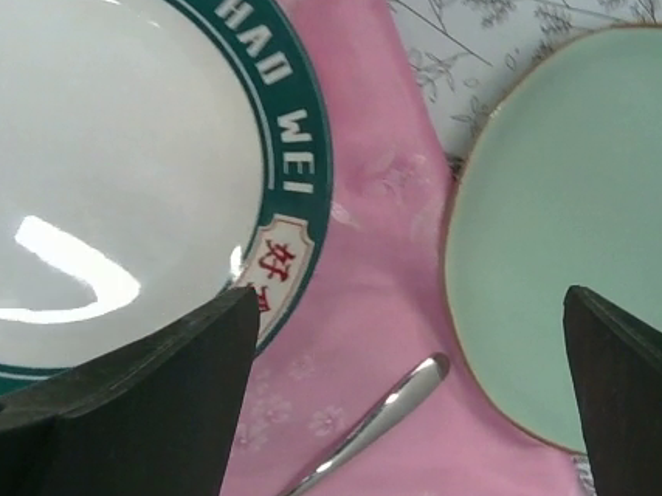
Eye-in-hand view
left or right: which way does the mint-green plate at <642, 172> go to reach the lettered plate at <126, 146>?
left
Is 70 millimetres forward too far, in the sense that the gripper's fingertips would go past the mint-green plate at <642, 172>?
No
